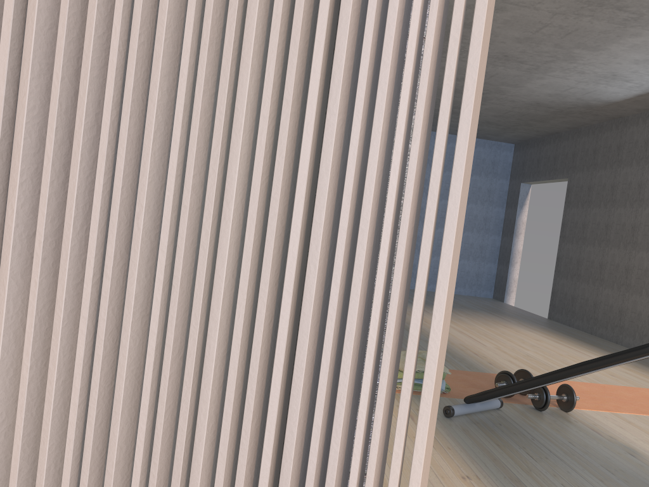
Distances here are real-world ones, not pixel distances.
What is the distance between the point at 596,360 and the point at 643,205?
15.3 feet

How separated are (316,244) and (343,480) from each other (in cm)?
34

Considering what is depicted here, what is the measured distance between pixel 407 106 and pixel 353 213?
0.16 meters

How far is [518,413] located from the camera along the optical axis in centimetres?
342

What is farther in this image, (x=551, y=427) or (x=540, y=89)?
(x=540, y=89)

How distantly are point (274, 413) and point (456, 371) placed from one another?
12.3ft

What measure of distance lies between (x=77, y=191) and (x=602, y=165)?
7791mm

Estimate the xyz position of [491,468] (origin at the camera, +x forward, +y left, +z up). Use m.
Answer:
(2.53, -0.75, -1.01)

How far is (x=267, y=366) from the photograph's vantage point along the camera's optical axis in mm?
754

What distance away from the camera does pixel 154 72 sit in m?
0.69

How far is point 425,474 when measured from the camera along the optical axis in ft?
2.61

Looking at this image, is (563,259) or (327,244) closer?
(327,244)

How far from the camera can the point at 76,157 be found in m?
0.69

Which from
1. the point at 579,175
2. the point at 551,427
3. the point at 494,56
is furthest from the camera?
the point at 579,175

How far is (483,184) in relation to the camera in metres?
9.92

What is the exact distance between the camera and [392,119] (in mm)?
768

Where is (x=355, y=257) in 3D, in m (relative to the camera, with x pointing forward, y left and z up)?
(0.74, -0.04, -0.02)

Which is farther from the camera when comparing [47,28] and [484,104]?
[484,104]

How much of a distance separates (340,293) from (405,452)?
208 cm

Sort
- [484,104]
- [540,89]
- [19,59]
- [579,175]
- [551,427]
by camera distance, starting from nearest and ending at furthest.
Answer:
[19,59] → [551,427] → [540,89] → [484,104] → [579,175]

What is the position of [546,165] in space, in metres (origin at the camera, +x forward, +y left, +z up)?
(8.78, -3.46, 1.21)

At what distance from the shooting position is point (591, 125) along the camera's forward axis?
25.2 feet

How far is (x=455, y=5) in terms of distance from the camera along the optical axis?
738 mm
